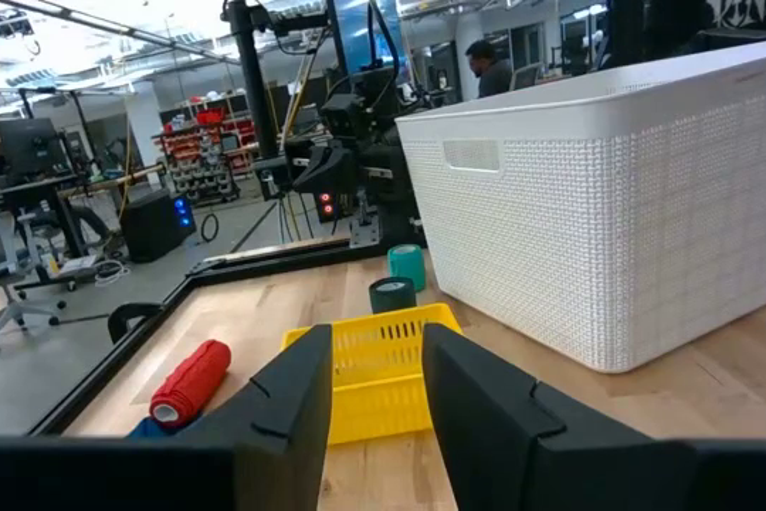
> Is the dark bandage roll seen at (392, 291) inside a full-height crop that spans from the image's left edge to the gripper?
No.
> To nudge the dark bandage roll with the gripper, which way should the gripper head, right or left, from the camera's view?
Right.
